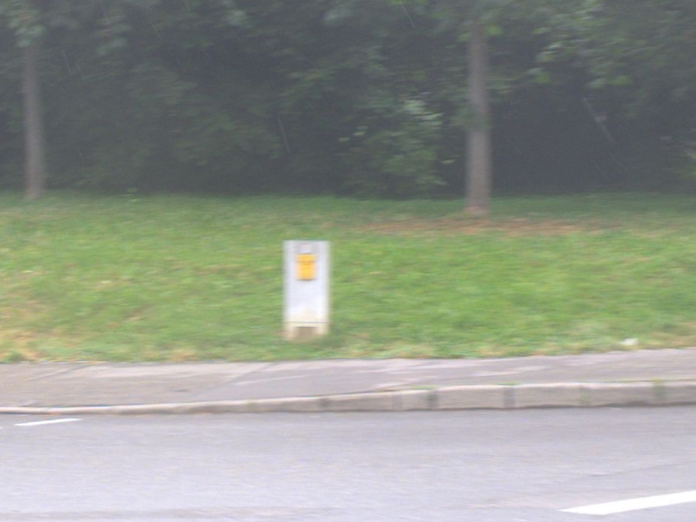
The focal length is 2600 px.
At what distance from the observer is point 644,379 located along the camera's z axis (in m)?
19.2

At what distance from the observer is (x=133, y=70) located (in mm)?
33091

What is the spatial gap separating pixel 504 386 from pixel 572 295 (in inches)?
158

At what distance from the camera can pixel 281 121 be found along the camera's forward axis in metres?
33.8

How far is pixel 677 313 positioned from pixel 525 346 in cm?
158

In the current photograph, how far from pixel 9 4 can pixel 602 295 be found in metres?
9.32

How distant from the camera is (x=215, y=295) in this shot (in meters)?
23.2

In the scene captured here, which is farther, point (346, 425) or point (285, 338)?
point (285, 338)

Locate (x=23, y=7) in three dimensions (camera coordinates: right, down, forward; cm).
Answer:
(-364, -283, 2910)

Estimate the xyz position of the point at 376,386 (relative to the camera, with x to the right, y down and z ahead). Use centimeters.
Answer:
(21, 90, 1892)

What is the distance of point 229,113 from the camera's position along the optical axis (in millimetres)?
33384

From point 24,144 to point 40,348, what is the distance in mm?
15960

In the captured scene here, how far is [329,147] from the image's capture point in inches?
1326

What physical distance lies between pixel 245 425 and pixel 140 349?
4442 millimetres

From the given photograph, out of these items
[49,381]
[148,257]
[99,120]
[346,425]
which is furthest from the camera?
[99,120]

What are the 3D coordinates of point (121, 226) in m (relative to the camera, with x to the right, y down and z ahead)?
(-2.40, -0.37, 27.59)

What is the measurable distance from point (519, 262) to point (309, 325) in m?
2.83

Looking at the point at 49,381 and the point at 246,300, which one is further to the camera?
the point at 246,300

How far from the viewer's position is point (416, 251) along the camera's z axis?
2429 centimetres

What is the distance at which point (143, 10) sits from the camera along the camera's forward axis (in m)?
30.4

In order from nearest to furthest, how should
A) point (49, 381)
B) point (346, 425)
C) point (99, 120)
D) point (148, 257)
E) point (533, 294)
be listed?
point (346, 425)
point (49, 381)
point (533, 294)
point (148, 257)
point (99, 120)

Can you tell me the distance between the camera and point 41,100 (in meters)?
33.7
